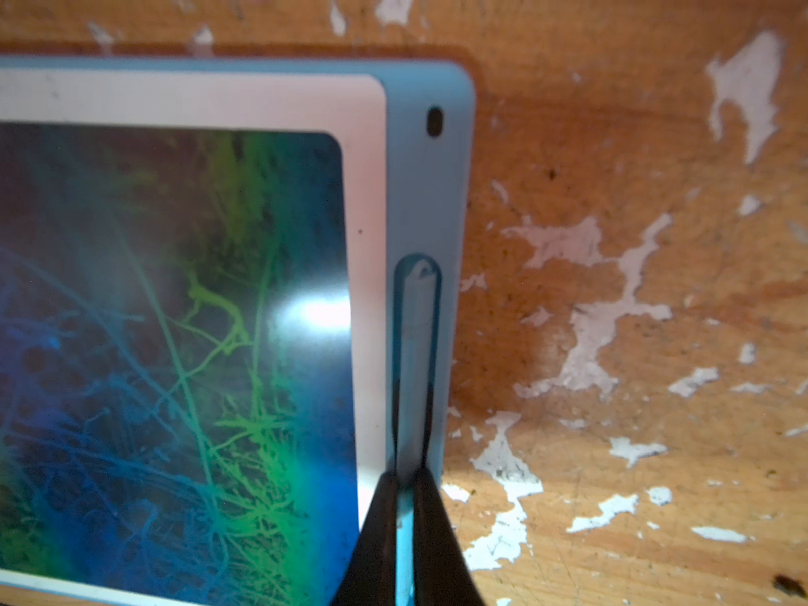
<question>distance camera the blue-edged tablet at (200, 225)
Use centimeters.</question>
<answer>about 7.3 centimeters</answer>
<question>What planar move lines the claw up with the blue-edged tablet, no forward motion? Use centimeters.</question>
<answer>left: 4.5 centimeters / up: 6.8 centimeters</answer>
